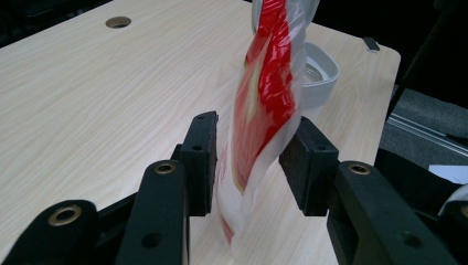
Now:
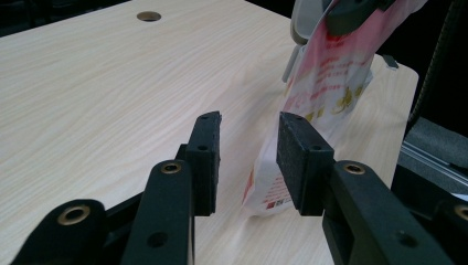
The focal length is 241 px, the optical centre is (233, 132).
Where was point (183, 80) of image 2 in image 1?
[156, 88]
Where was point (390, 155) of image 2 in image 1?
[369, 145]
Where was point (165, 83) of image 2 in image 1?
[136, 94]
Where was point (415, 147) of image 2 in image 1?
[410, 121]
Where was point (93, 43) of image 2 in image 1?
[61, 59]
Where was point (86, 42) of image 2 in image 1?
[54, 58]
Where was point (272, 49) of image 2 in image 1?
[247, 43]
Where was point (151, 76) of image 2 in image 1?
[123, 88]
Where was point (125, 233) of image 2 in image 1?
on the gripper
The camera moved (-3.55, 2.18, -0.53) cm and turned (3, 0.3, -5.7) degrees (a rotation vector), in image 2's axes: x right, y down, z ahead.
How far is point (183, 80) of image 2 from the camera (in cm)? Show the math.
Same point in image 1: (156, 88)
Lens distortion: small
Corrected for the turn = (156, 88) rotated by (-3, -0.3, 5.7) degrees = (159, 93)
Disparity in x = 159 - 183 = -24 px
Pixels from centre = 159 - 233 = -74 px
Depth = (focal length * move right - pixels from centre * move ahead) / disparity = (241 * (-3.55) - (-74) * (-0.53)) / (-24) = (-855.55 - 39.22) / (-24) = -894.77 / (-24) = 37.3 cm
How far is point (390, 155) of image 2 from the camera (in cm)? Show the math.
Same point in image 1: (369, 145)
Lens distortion: small
Corrected for the turn = (369, 145) rotated by (-3, -0.3, 5.7) degrees = (366, 171)
Disparity in x = 366 - 390 = -24 px
Pixels from centre = 366 - 233 = 133 px
Depth = (focal length * move right - pixels from centre * move ahead) / disparity = (241 * (-3.55) - 133 * (-0.53)) / (-24) = (-855.55 - (-70.49)) / (-24) = -785.06 / (-24) = 32.7 cm
